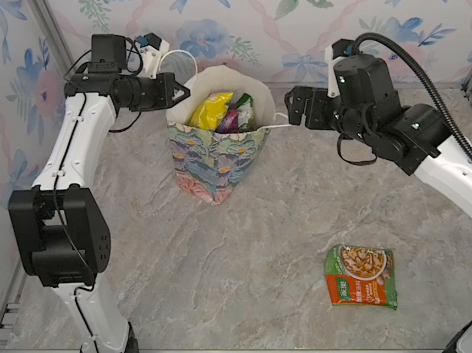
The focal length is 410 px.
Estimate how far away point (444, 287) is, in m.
0.86
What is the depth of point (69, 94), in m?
0.62
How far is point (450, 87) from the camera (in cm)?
125.8
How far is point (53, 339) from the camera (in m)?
0.80
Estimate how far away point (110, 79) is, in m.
0.64
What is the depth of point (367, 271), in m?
0.87
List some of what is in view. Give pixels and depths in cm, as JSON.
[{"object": "orange green cereal packet", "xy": [355, 275], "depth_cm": 86.7}, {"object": "purple Fox's berries bag", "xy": [229, 124], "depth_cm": 89.3}, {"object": "floral paper gift bag", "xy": [210, 166], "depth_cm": 87.4}, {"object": "yellow snack packet", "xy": [209, 115], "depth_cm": 86.0}, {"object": "green snack packet", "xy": [245, 106], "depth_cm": 94.0}]
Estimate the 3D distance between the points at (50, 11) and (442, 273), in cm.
112.6
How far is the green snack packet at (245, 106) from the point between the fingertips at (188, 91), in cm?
14.1
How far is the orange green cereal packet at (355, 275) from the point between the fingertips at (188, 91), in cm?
52.5
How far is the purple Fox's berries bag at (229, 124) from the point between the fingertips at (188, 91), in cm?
11.3
